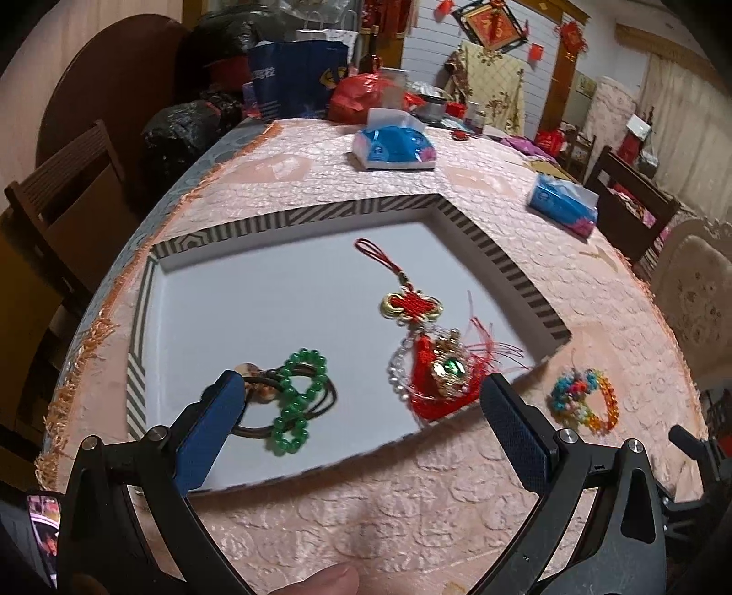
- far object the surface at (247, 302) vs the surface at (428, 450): The surface at (247, 302)
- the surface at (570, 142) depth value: 2132 mm
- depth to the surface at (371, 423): 173 mm
